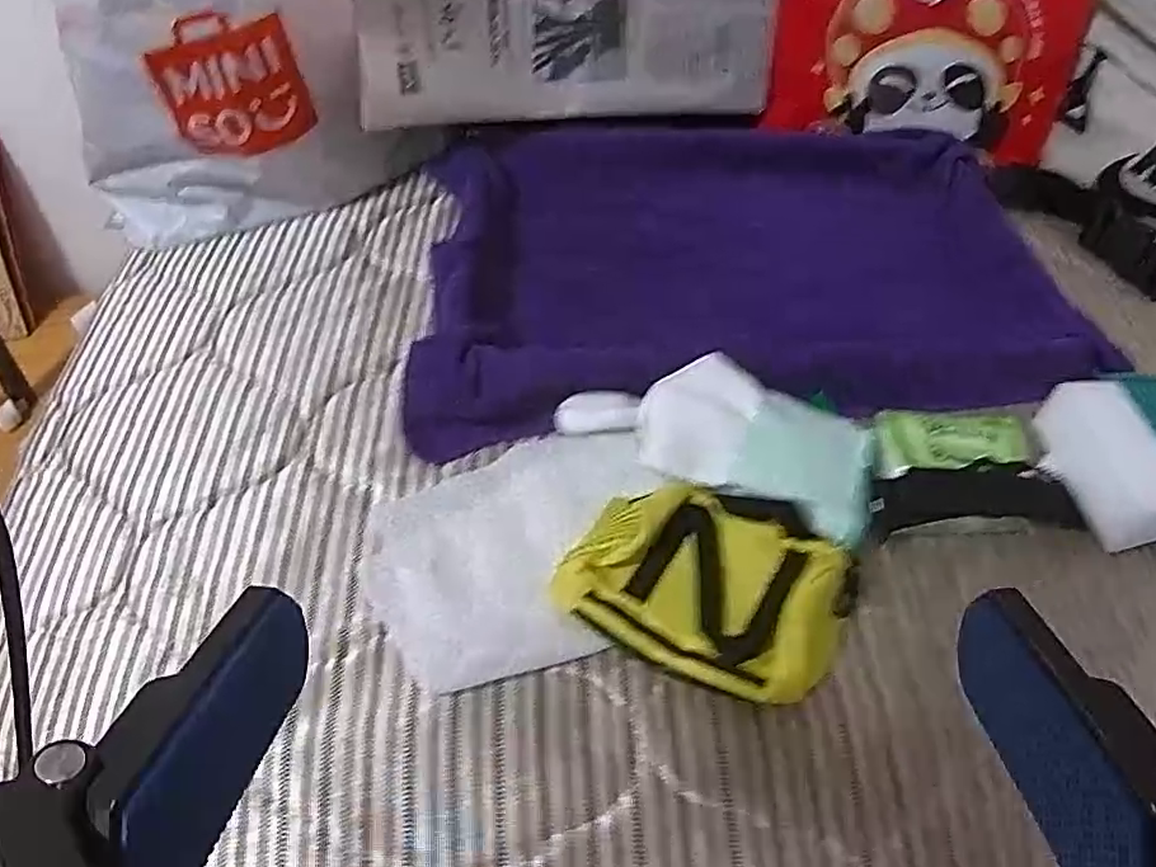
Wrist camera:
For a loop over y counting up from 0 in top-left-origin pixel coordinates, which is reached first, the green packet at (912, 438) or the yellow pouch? the green packet
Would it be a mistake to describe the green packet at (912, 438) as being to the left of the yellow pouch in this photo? yes
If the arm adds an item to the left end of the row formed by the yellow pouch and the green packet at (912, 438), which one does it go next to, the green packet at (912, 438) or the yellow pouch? the yellow pouch
